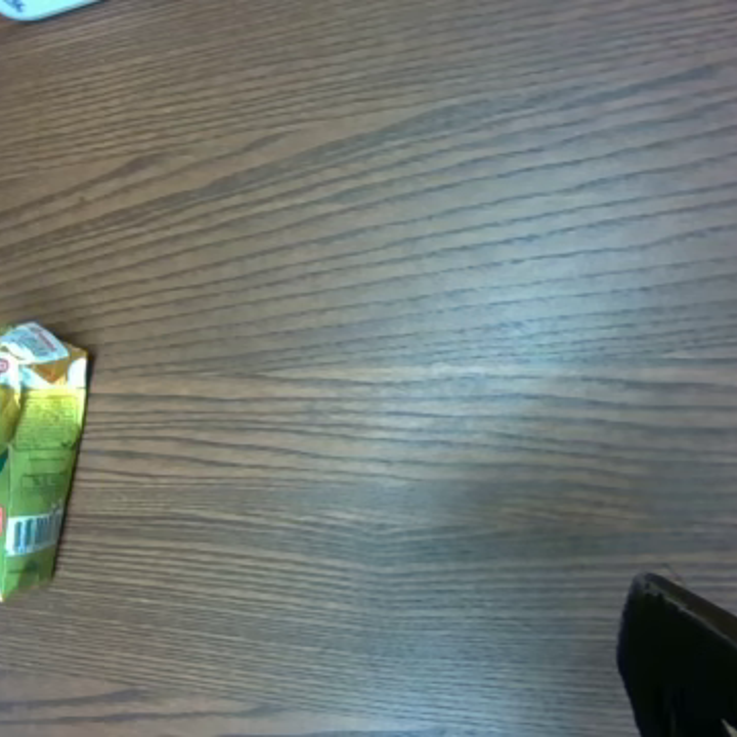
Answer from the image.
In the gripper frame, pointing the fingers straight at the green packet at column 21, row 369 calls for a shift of 14 cm left and 7 cm down.
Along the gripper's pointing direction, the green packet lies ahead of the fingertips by 23 cm.
